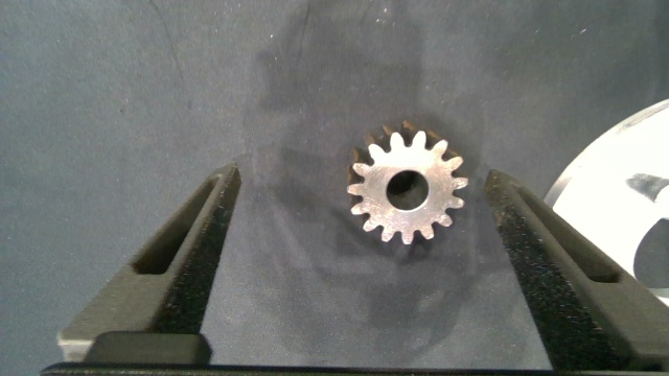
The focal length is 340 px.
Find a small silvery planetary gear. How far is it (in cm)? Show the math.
Position in the image: (405, 184)
Endpoints: (356, 156), (446, 209)
Span in the image = sqrt((446 - 356)**2 + (209 - 156)**2) = 104 px
Physical span ~ 3.8 cm
Distance = focal length * physical span / span in the image = 340 * 3.8 / 104 = 12.4 cm
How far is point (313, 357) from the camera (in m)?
0.178
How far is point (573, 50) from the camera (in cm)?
12.7
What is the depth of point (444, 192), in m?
0.120
